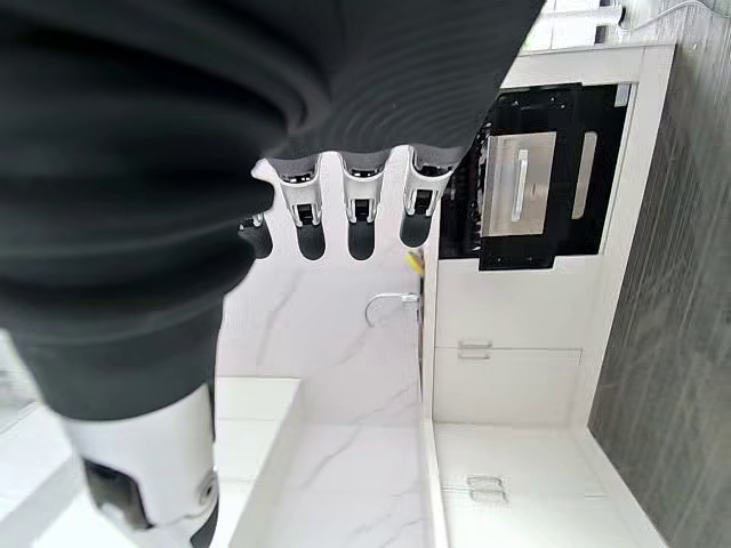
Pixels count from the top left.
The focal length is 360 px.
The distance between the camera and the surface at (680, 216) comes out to 1.12 meters.
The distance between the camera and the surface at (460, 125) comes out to 0.09 meters.
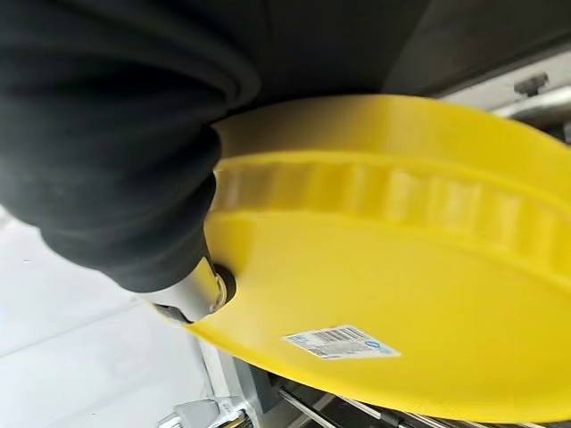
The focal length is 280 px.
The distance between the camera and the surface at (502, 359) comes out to 0.12 meters.
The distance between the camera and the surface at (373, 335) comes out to 0.14 meters.
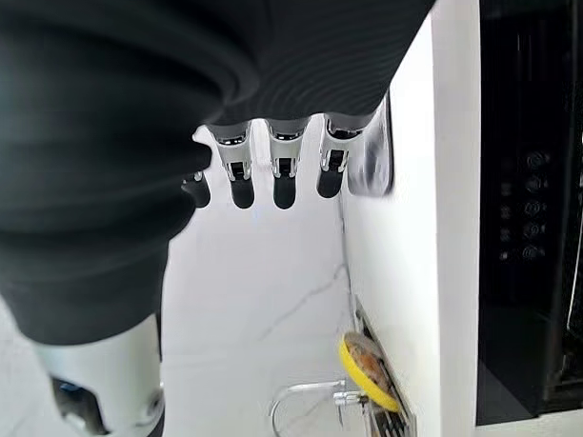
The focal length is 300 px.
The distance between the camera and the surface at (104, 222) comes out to 0.05 meters.
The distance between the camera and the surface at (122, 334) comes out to 0.06 meters.
